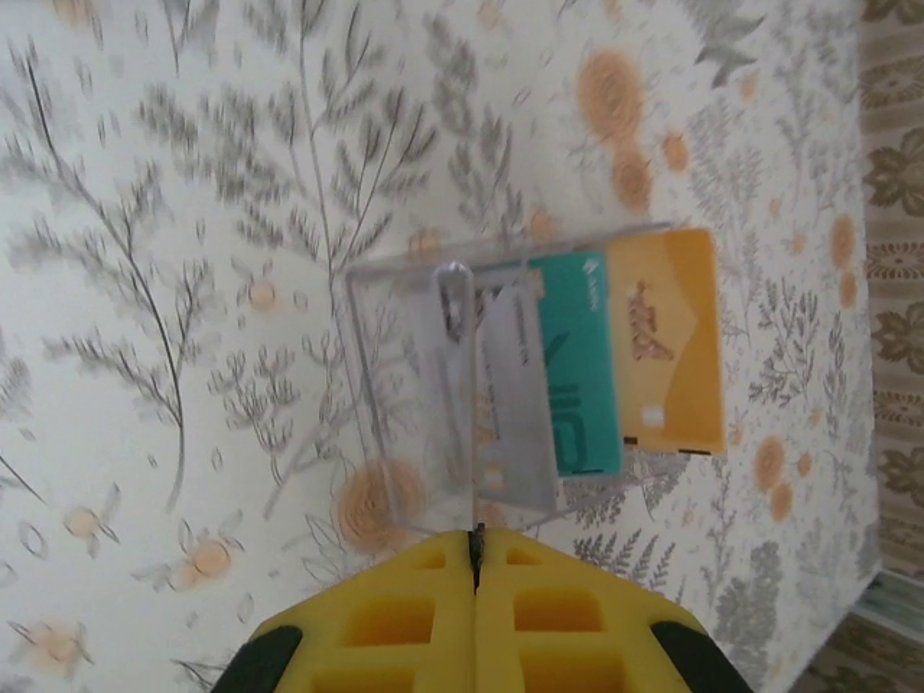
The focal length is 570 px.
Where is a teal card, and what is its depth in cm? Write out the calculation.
Location: (578, 363)
Edges: (567, 254), (594, 473)
Size in pixels = sqrt((594 - 567)**2 + (473 - 254)**2) = 221 px
Physical size ~ 8.6 cm
Distance = focal length * physical size / size in pixels = 570 * 8.6 / 221 = 22.2 cm
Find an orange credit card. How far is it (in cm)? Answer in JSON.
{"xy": [667, 340], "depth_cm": 22.2}
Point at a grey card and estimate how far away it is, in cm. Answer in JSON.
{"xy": [513, 391], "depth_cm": 20.4}
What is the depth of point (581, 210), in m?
0.273
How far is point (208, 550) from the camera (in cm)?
19.3
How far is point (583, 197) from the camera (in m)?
0.273
